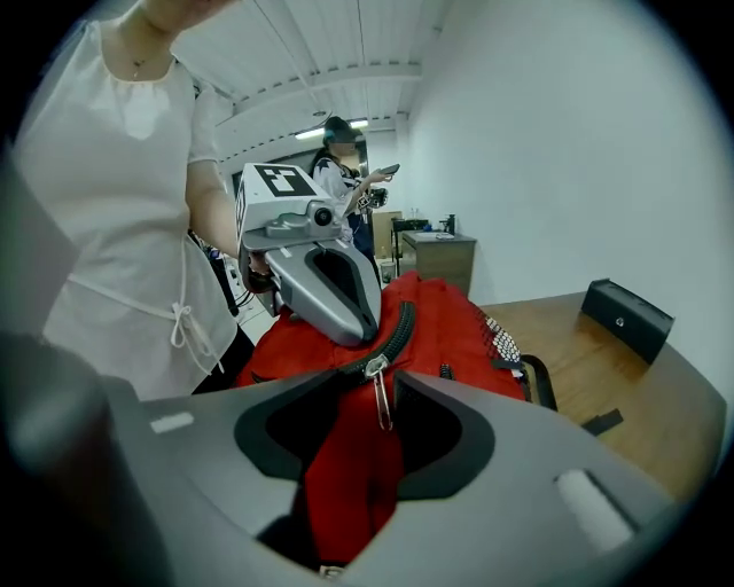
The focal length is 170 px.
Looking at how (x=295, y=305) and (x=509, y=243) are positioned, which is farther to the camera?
(x=509, y=243)

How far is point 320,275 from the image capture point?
5.05 inches

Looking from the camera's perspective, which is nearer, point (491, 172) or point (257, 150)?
point (491, 172)

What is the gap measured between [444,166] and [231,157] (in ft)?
15.367

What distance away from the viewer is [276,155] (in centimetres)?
310.8

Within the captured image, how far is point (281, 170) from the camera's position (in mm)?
147

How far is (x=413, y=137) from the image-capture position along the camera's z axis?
7.040ft

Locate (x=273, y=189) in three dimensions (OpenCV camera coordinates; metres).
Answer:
(-0.081, -0.085, 0.127)

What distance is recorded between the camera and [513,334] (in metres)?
0.269

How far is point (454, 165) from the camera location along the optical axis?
123.9cm

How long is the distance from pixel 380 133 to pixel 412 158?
3.682ft

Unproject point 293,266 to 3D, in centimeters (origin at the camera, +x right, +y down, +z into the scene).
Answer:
(-5.7, -1.6, 12.5)

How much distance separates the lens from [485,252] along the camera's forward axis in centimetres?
104.8

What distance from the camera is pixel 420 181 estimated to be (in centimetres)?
225.4

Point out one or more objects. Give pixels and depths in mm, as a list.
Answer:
- black zipper track (397,330): 121 mm

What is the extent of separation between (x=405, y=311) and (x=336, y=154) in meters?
1.220

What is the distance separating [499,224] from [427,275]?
617 mm

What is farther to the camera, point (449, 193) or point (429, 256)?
point (449, 193)
